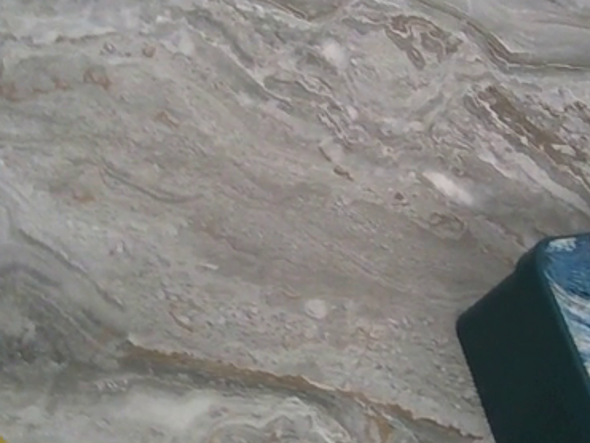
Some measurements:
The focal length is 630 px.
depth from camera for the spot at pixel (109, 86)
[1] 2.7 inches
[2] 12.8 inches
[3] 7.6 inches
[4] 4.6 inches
[2]

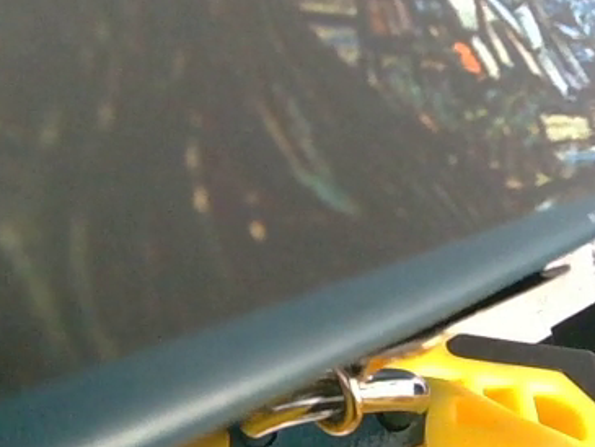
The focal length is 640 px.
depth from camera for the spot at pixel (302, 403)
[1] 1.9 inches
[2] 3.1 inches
[2]

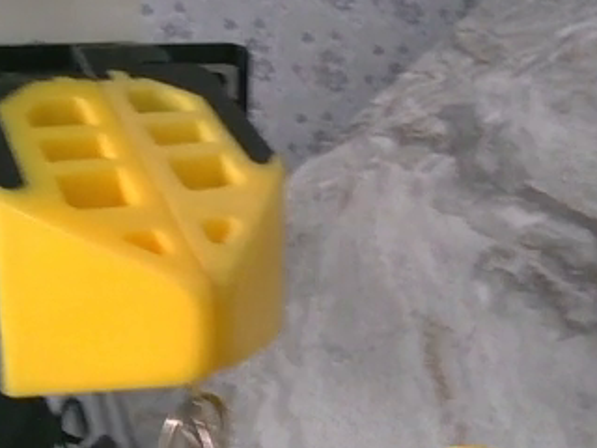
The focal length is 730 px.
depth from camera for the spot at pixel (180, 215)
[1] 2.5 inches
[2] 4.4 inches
[2]

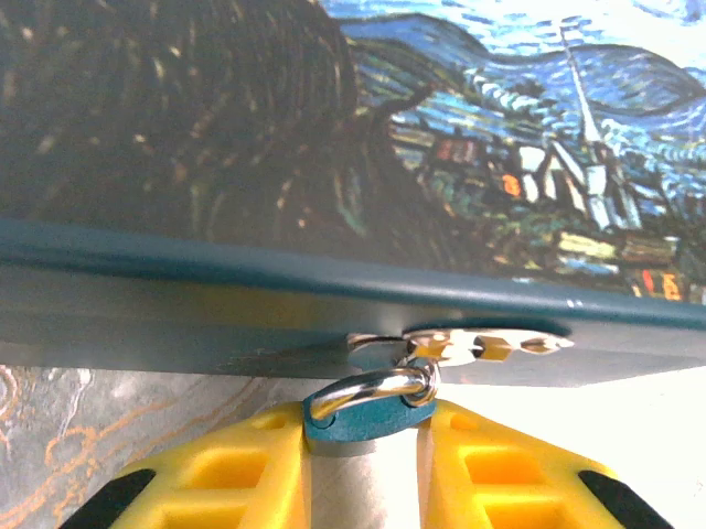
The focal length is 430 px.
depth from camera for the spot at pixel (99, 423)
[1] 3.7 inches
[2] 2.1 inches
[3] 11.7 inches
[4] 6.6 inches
[1]

